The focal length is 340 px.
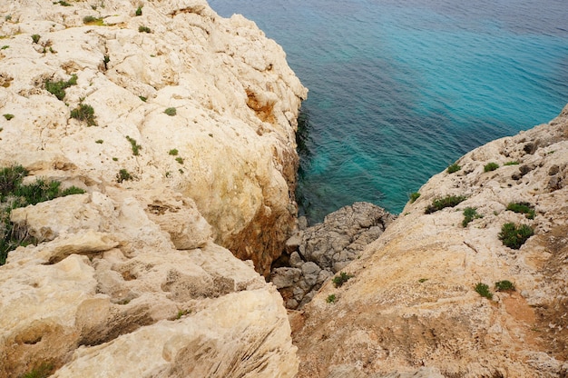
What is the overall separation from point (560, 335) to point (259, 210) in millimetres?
23223

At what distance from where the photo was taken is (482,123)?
63.3m

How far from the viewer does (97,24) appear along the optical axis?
32688mm

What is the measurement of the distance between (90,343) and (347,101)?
64.4 metres

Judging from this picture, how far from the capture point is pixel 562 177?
19.8 meters

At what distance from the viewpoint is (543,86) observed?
253 ft

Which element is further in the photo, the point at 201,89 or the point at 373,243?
the point at 201,89

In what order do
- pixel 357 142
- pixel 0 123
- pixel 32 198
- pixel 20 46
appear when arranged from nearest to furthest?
pixel 32 198 < pixel 0 123 < pixel 20 46 < pixel 357 142

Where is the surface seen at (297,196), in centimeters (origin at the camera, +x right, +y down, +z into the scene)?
(182, 106, 4662)

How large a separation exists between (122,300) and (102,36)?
28.5 m

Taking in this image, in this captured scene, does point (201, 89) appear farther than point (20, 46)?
Yes

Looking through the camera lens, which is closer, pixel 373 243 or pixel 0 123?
pixel 0 123

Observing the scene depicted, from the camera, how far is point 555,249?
16.6m

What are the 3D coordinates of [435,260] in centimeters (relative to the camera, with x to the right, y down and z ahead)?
(868, 409, 1941)

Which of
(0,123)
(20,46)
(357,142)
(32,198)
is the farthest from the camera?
(357,142)

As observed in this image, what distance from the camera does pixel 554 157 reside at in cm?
2169

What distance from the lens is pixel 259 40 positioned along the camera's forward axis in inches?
2409

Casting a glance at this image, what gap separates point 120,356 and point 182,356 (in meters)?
1.61

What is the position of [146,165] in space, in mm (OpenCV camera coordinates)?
(-9684, -1630, 23797)

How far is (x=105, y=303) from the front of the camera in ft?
33.6

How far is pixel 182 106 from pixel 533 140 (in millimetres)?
29213

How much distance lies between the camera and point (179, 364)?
922 cm

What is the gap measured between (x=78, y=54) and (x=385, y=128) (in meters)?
47.9
